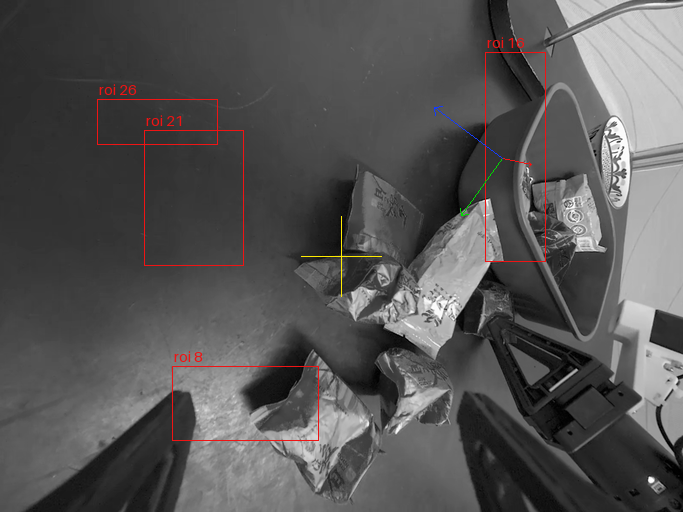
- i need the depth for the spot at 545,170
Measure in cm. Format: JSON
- {"result_cm": 34.8}
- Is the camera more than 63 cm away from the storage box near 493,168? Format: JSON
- {"result": false}
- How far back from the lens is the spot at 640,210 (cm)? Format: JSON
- {"result_cm": 66.2}
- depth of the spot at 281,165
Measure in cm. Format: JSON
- {"result_cm": 18.8}
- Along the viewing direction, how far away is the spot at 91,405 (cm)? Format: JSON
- {"result_cm": 13.6}
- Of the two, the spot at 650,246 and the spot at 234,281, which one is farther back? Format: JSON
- {"result": "spot at 650,246"}
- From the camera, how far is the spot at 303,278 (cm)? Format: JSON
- {"result_cm": 18.2}
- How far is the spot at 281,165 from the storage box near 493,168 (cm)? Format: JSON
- {"result_cm": 18.8}
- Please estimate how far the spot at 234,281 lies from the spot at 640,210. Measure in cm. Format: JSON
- {"result_cm": 88.5}
